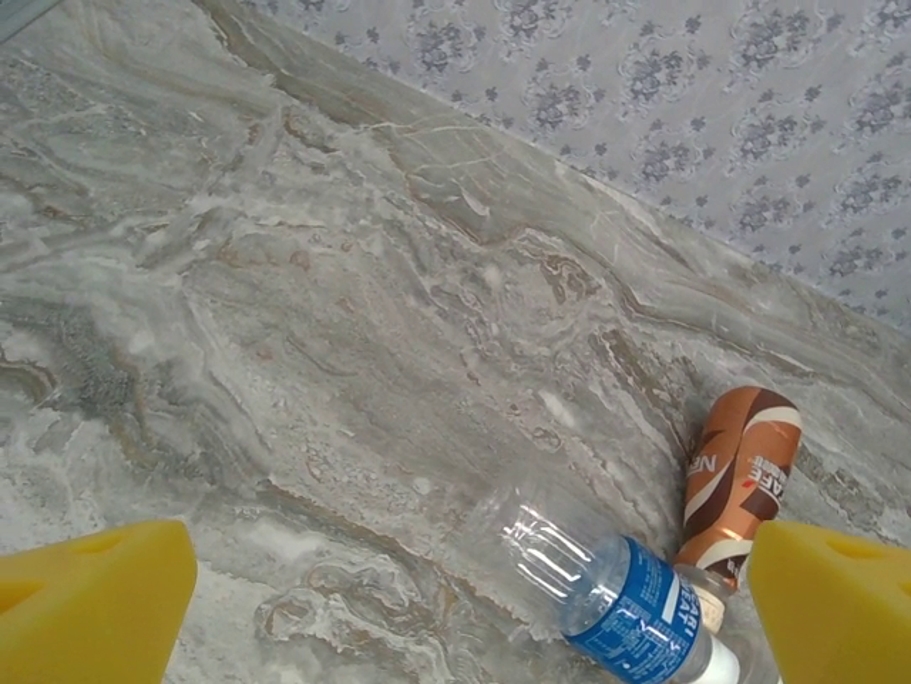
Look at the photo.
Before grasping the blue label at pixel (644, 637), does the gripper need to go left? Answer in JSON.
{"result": false}
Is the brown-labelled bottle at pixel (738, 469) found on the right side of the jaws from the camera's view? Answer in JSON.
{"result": true}
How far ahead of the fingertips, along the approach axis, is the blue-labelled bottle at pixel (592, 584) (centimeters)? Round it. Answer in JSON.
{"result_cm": 13}
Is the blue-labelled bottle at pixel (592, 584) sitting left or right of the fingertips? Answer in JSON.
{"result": "right"}
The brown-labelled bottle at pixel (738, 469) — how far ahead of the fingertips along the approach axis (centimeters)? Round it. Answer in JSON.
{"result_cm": 22}
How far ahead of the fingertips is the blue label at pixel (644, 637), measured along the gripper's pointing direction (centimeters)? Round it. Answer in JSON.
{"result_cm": 11}
